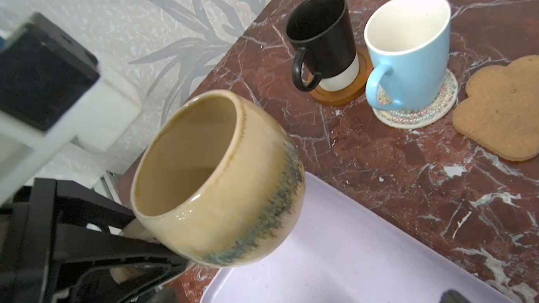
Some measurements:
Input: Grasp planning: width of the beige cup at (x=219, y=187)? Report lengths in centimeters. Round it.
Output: 11 centimeters
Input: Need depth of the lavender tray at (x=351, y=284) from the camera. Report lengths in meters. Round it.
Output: 0.28 meters
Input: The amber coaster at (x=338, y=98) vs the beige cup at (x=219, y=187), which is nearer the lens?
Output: the beige cup
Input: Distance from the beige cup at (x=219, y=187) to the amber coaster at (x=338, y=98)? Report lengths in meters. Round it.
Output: 0.30 meters
